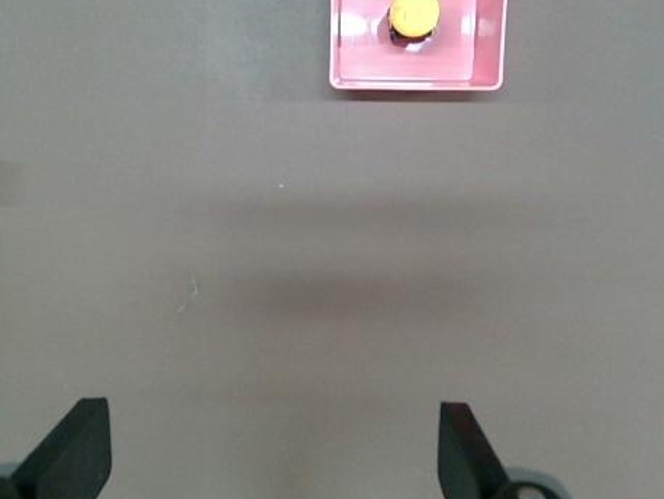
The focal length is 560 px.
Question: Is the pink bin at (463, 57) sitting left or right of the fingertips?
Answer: Right, I think.

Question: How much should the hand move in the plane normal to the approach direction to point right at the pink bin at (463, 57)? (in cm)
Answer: The gripper should go 15.2 cm to the right and 16.3 cm up.

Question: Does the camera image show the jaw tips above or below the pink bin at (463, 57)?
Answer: In the camera image, the jaw tips are below the pink bin at (463, 57).

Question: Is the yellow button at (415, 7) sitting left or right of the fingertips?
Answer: Right, I think.

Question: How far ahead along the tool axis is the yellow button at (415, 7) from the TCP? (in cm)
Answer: 30.2 cm from the fingertips.

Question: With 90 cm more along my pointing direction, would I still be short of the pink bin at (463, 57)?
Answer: no

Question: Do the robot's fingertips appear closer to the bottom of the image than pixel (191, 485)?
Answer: No.

